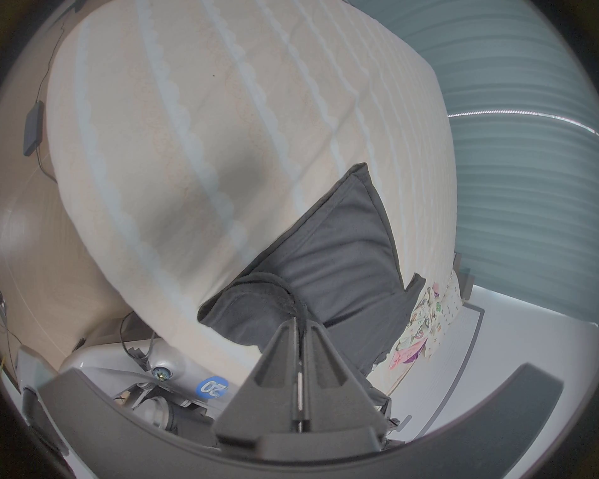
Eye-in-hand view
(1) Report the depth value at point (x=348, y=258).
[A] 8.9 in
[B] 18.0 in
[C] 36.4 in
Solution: A
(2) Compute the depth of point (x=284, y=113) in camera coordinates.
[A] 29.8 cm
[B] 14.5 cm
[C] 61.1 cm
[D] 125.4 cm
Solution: B
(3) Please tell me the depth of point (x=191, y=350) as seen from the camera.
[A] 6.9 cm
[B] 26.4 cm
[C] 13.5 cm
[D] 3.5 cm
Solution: C
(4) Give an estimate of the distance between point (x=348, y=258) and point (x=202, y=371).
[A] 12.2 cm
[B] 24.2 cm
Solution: B
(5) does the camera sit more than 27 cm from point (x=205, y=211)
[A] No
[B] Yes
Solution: A
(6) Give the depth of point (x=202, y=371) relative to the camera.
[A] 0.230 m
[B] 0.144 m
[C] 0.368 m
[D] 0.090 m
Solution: B
